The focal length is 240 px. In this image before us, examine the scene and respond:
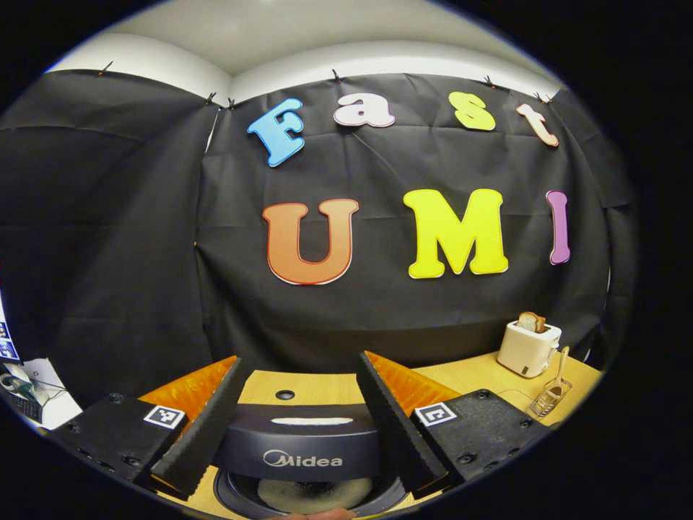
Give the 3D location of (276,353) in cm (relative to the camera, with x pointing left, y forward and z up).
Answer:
(22.5, 68.4, -36.0)

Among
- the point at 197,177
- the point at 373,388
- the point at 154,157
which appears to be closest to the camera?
the point at 373,388

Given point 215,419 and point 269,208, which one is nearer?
point 215,419

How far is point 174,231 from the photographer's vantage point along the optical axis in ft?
2.030

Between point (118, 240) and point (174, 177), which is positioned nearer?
point (118, 240)

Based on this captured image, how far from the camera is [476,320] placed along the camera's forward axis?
0.632 meters

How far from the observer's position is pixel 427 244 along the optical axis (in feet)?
2.134

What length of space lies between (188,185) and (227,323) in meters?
0.609

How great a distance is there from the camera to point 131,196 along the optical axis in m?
0.467

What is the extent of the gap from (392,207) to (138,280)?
0.845m

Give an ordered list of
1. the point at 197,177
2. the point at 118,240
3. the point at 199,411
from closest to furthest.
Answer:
1. the point at 199,411
2. the point at 118,240
3. the point at 197,177

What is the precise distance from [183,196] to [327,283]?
63.3 cm

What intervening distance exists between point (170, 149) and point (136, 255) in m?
0.476

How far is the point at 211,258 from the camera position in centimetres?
67.6

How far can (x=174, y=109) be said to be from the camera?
53.9 centimetres

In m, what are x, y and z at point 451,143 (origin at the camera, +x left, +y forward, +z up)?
(-0.383, 0.633, 0.445)

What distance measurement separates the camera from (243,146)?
2.448ft

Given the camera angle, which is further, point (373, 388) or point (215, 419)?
point (373, 388)

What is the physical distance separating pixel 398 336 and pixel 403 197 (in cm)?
47.4

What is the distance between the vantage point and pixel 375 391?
103 millimetres

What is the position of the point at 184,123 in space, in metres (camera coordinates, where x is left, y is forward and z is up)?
(0.633, 0.605, 0.667)

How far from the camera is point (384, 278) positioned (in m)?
0.662

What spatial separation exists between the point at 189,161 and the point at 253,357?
892mm
